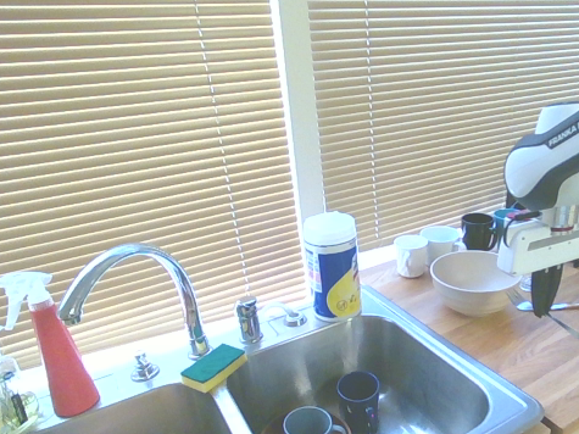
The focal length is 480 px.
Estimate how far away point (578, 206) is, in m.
0.649
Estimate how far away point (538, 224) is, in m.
0.766
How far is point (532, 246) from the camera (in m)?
0.761
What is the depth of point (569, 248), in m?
0.798
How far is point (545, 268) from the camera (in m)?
0.798
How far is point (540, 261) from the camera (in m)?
0.776
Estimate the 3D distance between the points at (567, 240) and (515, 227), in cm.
11.3
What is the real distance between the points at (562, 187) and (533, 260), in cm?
19.2
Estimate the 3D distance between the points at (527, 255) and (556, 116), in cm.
21.2
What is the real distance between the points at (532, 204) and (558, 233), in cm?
16.1
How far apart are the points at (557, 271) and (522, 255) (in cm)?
10.4
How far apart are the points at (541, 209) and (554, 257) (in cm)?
18.7
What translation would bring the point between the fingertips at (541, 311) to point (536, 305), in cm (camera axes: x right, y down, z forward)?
-1.1, -1.1, -0.7
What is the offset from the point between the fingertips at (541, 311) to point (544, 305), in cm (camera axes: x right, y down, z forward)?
-0.4, -1.3, -2.0
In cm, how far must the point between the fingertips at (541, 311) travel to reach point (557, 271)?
8.1
